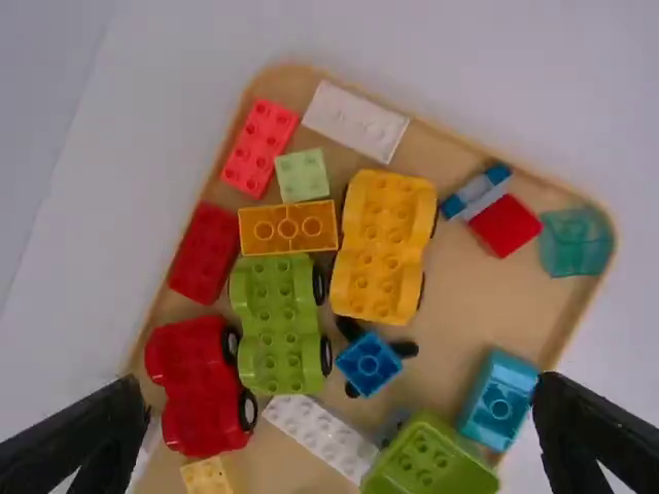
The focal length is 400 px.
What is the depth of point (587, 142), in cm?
26.2
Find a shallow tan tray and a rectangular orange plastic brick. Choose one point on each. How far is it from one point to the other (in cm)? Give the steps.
Shallow tan tray: pixel (493, 301), depth ≈ 27.3 cm
Rectangular orange plastic brick: pixel (289, 227), depth ≈ 26.4 cm
Difference in the image plane ≈ 14.6 cm
Depth difference = 27.3 - 26.4 = 0.9 cm
Total distance = √(difference in the image plane² + depth difference²) = √(14.6² + 0.9²) = 14.6 cm
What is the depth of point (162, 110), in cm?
29.1
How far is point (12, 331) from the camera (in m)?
0.318
